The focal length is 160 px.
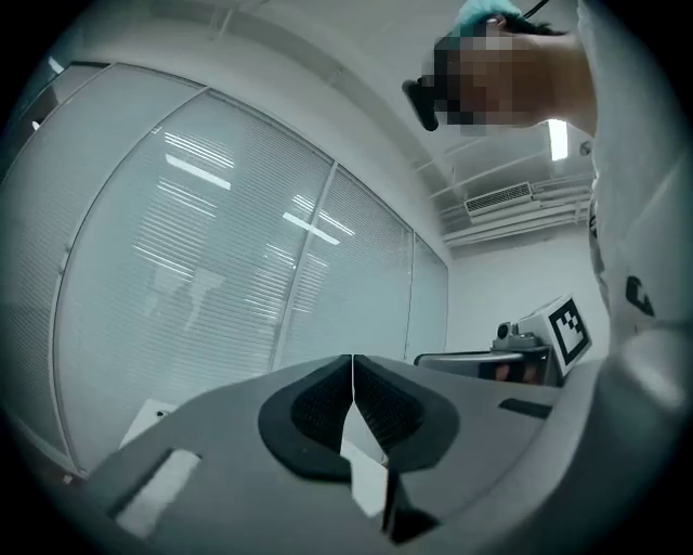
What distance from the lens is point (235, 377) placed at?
22.03 inches

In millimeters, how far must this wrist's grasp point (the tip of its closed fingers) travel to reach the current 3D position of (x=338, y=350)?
886

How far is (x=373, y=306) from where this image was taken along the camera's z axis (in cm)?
113.6

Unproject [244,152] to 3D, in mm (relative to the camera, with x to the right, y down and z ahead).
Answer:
(-574, -690, 683)

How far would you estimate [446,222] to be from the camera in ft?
8.164

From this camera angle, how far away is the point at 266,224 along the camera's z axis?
75.0 centimetres

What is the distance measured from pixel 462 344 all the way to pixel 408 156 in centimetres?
266.4

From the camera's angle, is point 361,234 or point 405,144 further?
point 405,144

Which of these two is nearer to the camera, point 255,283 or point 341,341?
point 255,283

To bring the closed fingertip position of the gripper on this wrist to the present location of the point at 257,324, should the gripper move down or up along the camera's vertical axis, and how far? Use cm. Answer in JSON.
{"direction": "down", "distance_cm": 16.2}

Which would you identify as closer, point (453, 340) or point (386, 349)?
point (386, 349)

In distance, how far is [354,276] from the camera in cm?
106.8

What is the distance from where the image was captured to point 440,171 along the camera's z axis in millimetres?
1829

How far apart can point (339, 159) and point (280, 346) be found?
51.76 inches

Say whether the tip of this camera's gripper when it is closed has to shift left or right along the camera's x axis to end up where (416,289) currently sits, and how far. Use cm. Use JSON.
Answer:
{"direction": "right", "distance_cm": 66.6}

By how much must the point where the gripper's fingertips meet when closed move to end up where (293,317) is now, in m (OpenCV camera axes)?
(-0.278, 0.147, 0.670)

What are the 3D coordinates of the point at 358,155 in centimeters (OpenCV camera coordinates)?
(9.9, -110.6, 128.7)

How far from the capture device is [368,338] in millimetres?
1065

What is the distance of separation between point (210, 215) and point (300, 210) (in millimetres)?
467

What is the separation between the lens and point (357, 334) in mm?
1015

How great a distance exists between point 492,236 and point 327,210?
2.353m

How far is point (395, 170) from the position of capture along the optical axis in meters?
1.668

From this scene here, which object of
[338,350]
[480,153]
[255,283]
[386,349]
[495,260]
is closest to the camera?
[255,283]

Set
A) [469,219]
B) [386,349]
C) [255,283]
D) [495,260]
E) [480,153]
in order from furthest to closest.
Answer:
[469,219], [495,260], [480,153], [386,349], [255,283]

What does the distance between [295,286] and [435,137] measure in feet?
7.491

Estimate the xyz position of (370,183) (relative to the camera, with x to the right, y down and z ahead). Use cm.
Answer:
(20.1, -82.3, 132.1)

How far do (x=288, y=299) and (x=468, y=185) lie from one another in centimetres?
281.2
